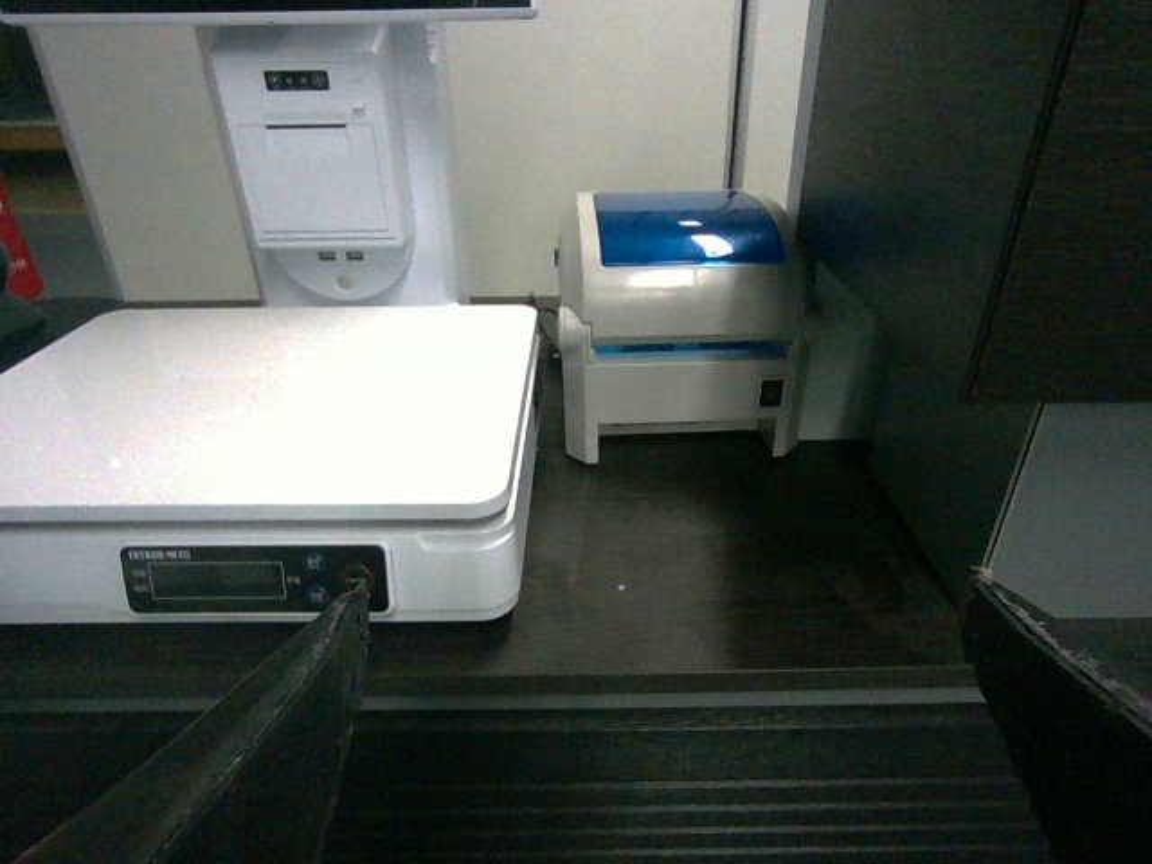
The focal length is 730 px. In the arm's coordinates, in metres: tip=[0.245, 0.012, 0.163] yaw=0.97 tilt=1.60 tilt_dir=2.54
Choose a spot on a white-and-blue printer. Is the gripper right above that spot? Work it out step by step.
White-and-blue printer: at (688, 315)
Going straight down, the gripper lands: below the image
Offset right in the image ≈ 0.052 m
Offset up in the image ≈ 0.388 m
Image right, in the arm's axes = (cos(yaw), sin(yaw)) = (cos(0.97), sin(0.97)) = (0.565, 0.825)
Image up, in the arm's axes = (-sin(yaw), cos(yaw)) = (-0.825, 0.565)
Move = offset right · image right + offset up · image up = 0.052 · (0.565, 0.825) + 0.388 · (-0.825, 0.565) = (-0.291, 0.262) m
Goal = tip + move = (0.245, 0.012) + (-0.291, 0.262) = (-0.046, 0.274) m
Distance to move = √((-0.291)² + 0.262²) = 0.392 m
Lined up (within 0.02 m)? 0.392 ≥ 0.02, so no
